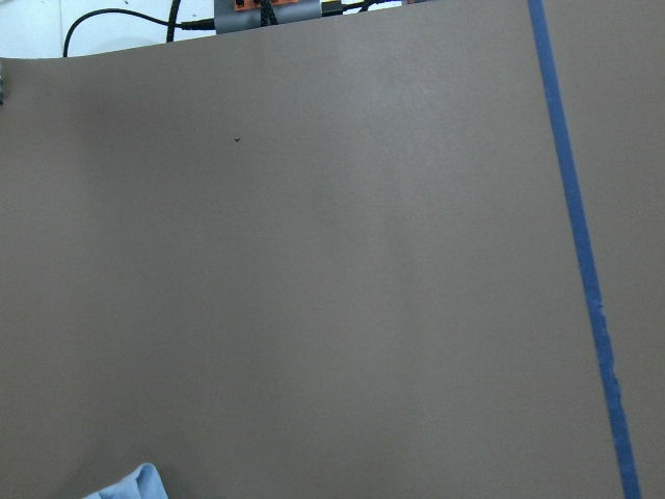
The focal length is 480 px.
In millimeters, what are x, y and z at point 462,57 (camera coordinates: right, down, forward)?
(90, -132, 334)

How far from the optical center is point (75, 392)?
1.012 feet

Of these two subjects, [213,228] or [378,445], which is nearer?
[378,445]

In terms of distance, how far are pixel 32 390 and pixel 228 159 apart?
0.645 ft

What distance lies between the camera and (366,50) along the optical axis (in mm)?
337

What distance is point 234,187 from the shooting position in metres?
0.33

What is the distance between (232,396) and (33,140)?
225 millimetres

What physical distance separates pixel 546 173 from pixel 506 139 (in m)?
0.03

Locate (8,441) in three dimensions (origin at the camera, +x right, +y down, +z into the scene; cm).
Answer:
(-20.8, 12.4, 30.5)

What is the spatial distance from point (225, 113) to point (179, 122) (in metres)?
0.03

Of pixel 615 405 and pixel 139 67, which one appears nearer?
pixel 615 405

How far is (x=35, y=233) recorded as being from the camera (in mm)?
326

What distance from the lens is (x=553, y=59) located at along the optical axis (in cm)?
33.1

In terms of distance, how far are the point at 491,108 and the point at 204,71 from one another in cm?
20.2

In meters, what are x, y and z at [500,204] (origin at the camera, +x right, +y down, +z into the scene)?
(0.110, -0.029, 0.317)

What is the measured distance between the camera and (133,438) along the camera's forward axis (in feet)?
0.99

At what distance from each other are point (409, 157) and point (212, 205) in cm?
13.7

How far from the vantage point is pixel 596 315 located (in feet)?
1.00

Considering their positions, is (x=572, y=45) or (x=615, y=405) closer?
(x=615, y=405)

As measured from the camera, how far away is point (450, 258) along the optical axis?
0.31 meters

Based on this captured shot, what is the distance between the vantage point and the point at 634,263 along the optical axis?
1.010 ft
